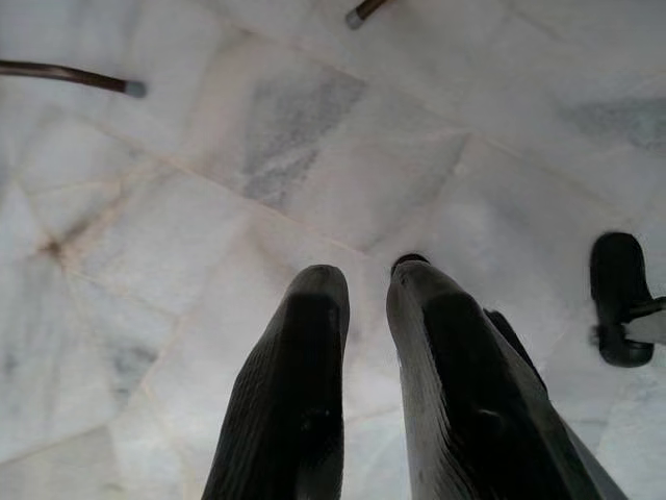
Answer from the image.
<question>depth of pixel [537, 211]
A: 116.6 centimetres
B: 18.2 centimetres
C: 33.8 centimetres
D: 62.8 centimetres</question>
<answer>D</answer>
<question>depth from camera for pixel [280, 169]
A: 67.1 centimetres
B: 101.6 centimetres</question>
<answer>A</answer>
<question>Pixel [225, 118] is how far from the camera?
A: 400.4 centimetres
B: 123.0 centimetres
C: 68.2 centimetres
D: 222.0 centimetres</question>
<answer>C</answer>
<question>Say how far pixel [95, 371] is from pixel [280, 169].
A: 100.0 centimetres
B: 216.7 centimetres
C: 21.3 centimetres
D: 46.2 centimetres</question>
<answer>D</answer>
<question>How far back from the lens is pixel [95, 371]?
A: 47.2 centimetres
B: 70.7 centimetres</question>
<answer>B</answer>
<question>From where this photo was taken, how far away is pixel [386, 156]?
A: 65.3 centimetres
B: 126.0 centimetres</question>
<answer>A</answer>
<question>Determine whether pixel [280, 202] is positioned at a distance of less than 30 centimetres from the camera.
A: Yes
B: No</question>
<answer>B</answer>
